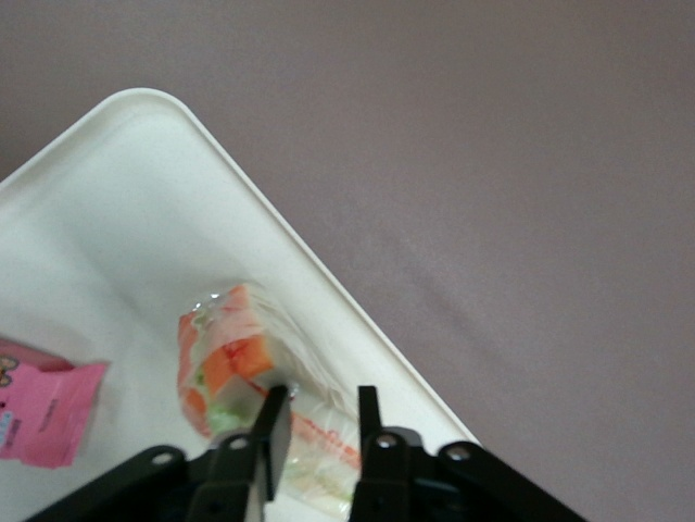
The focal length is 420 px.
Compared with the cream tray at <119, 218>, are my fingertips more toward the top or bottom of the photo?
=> bottom
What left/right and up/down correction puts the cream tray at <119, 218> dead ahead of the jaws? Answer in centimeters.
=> left: 12.9; up: 6.7
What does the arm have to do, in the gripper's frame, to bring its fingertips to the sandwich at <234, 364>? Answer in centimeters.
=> left: 3.4; up: 1.6; back: 0.0
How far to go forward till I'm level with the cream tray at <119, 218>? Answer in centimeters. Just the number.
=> 10.2
